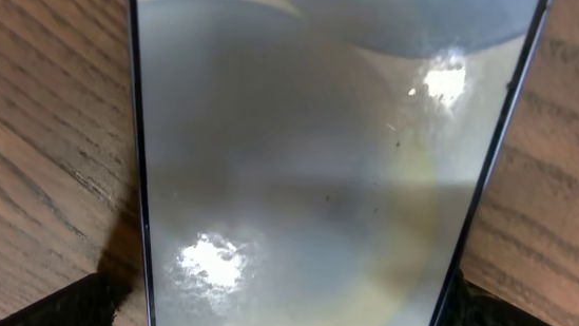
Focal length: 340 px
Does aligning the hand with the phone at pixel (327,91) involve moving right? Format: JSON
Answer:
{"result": true}
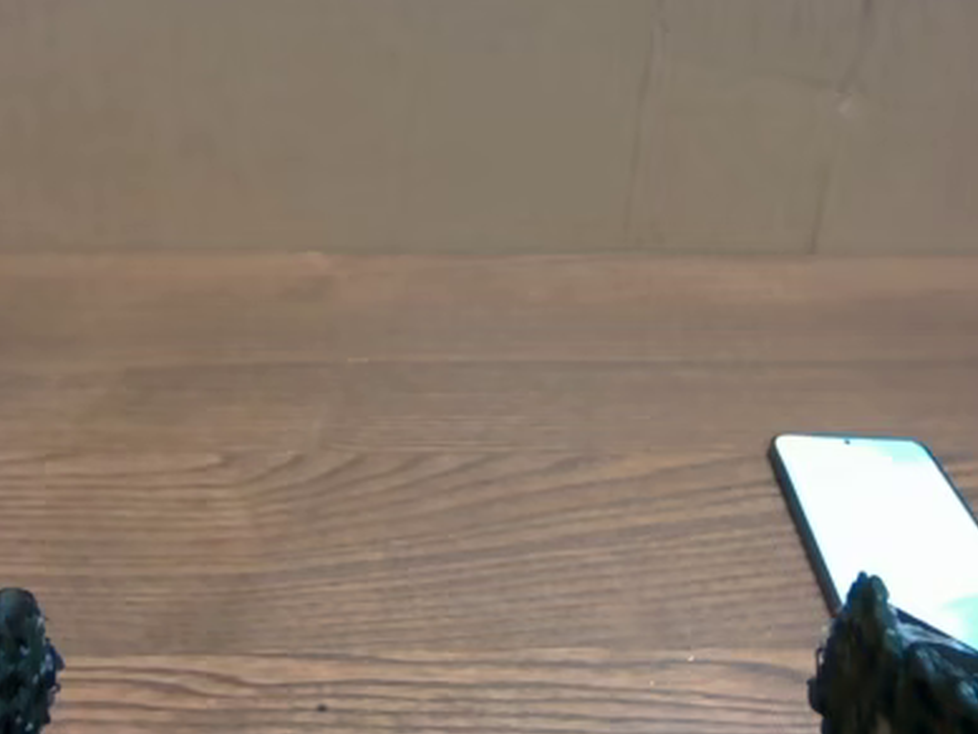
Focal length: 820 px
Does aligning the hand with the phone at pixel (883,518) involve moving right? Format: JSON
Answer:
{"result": true}
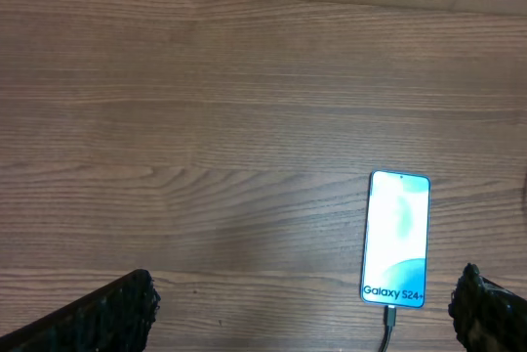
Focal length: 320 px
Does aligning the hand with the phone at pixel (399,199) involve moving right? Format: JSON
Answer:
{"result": true}
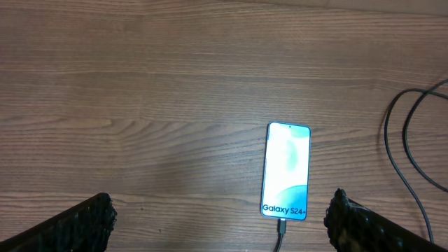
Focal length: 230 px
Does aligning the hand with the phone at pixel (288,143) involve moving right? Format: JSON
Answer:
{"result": true}
